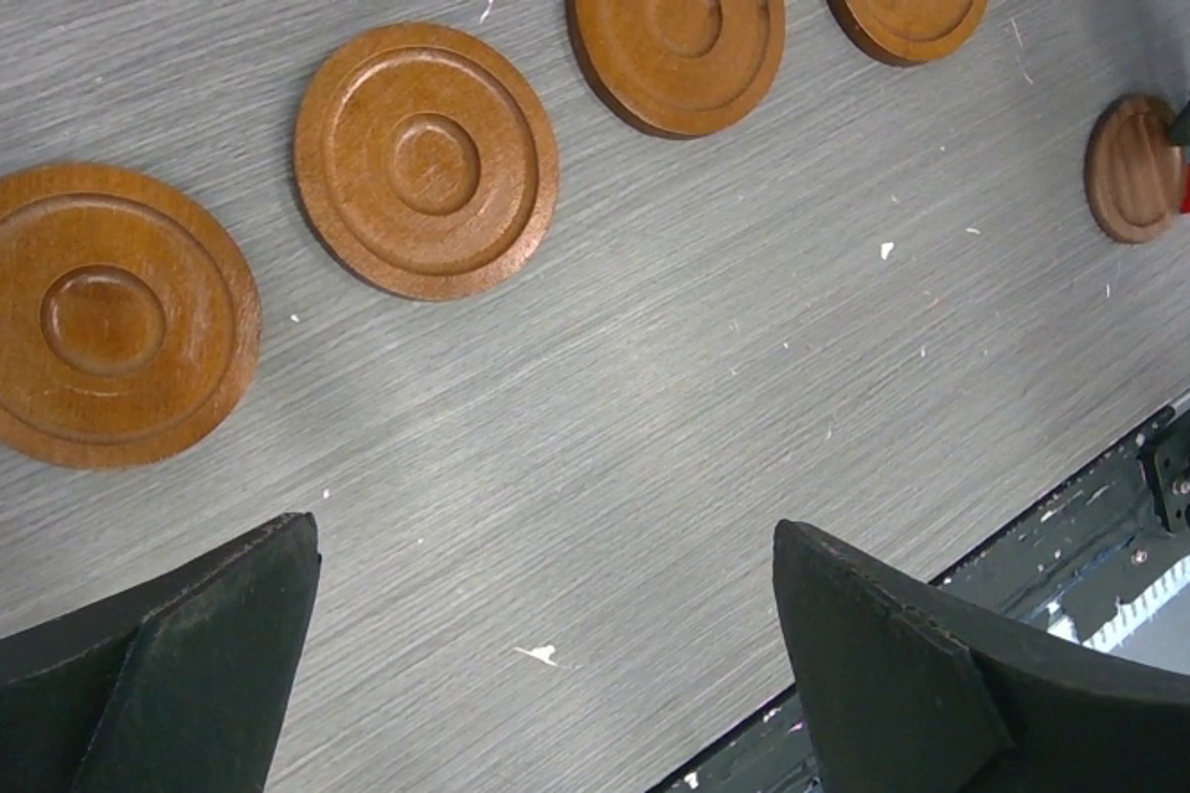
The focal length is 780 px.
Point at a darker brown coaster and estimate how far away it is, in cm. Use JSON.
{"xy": [87, 297], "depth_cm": 28.0}
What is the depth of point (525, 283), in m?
0.35
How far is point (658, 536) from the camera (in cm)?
38.7
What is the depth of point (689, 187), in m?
0.37
